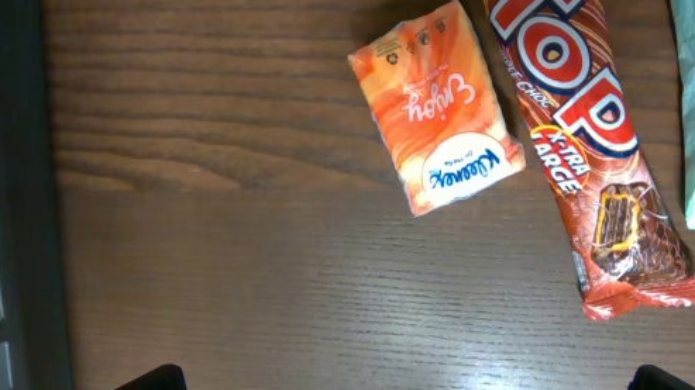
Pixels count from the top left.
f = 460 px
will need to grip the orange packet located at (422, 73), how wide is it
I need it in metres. approx. 0.048 metres
